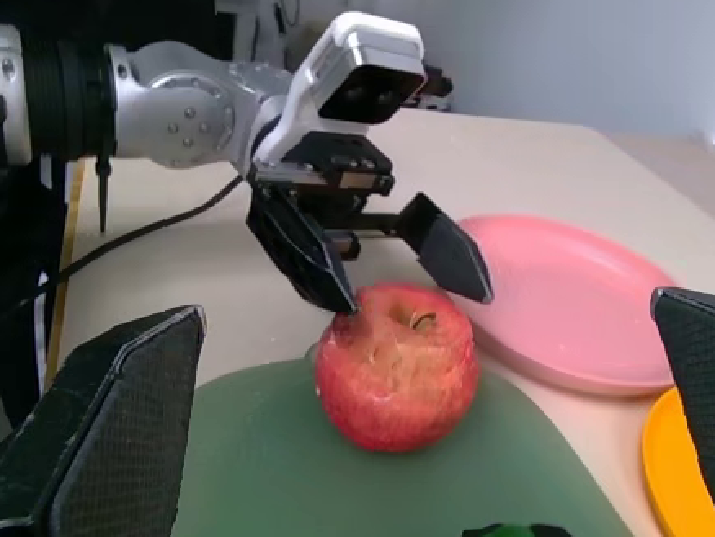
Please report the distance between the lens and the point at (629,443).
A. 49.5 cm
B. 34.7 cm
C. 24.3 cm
B.

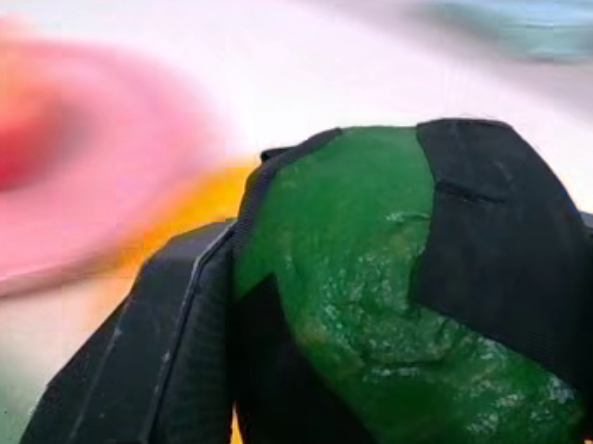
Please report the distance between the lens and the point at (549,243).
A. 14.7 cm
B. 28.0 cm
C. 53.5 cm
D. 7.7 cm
D.

